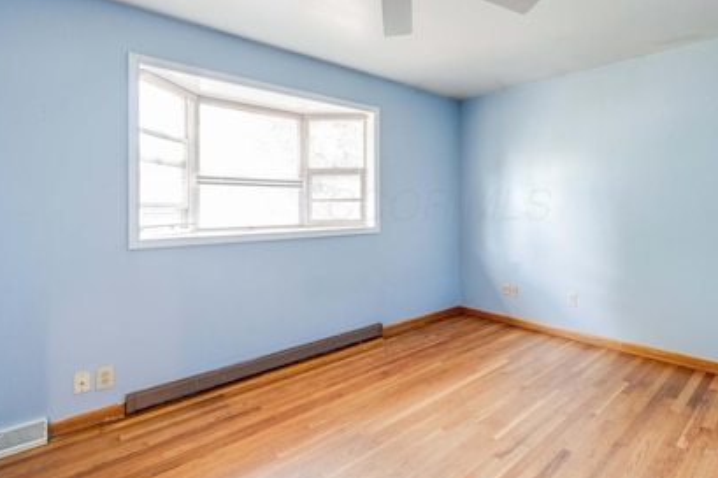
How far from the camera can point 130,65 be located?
269cm

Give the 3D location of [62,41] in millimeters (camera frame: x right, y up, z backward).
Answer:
(-1573, 1110, -2512)

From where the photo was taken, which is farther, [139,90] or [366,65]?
[366,65]

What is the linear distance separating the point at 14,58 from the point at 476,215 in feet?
12.1

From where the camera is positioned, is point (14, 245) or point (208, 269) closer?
point (14, 245)

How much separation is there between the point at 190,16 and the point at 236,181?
1216mm

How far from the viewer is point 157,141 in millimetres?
3045

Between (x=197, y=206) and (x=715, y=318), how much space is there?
3955 millimetres

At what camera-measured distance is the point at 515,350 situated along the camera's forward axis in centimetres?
332

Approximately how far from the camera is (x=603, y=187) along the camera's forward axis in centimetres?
311

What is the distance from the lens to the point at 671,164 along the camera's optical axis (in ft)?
8.71

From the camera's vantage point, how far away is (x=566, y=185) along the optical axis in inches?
134

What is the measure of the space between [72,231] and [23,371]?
29.4 inches

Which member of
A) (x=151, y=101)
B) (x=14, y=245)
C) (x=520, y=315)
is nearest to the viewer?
(x=14, y=245)

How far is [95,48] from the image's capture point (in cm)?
259

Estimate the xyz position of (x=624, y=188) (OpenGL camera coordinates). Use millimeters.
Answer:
(2236, 416, -2965)

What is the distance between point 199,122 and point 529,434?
3.13 m

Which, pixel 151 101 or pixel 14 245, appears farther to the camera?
pixel 151 101

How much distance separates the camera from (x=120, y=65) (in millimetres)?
2668

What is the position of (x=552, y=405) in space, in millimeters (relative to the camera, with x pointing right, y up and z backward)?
(1221, -1024, -2396)

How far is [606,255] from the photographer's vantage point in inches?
124

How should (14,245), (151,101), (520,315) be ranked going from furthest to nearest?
1. (520,315)
2. (151,101)
3. (14,245)

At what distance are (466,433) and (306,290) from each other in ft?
5.74
